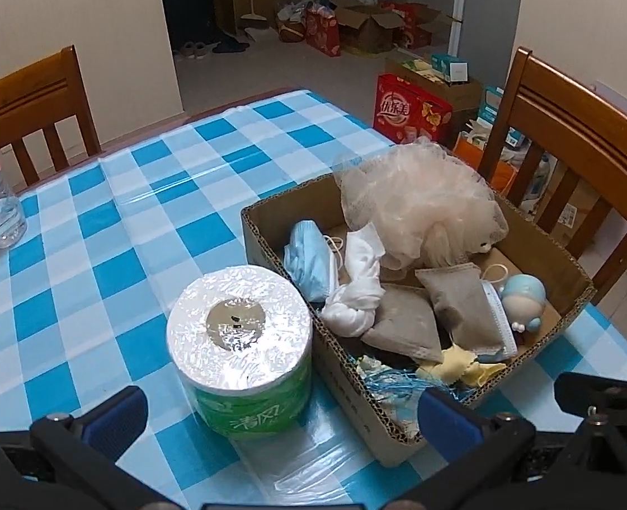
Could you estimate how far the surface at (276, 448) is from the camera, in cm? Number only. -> 30.4
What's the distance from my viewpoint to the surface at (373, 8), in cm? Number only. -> 294.4
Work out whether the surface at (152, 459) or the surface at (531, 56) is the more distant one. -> surface at (531, 56)
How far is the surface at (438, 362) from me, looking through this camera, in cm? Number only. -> 31.6
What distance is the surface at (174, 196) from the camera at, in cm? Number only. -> 52.4
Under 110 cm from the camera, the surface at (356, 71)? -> No
